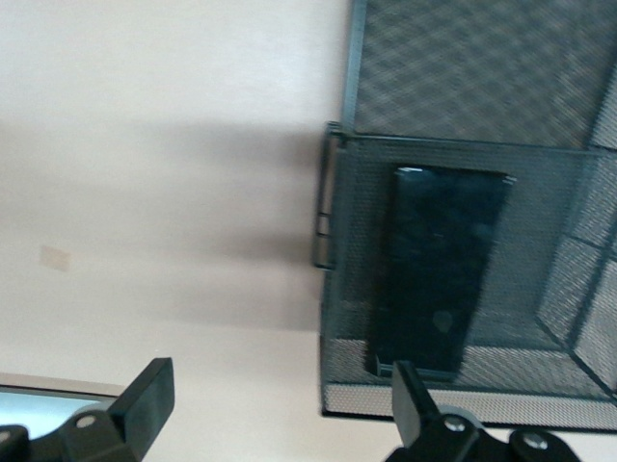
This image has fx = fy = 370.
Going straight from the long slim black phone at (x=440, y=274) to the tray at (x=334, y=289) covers 0.073 meters.
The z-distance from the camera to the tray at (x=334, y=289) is 0.259 meters.
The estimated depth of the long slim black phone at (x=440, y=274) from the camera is 0.252 meters.
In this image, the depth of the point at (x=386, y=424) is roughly 0.471 meters.
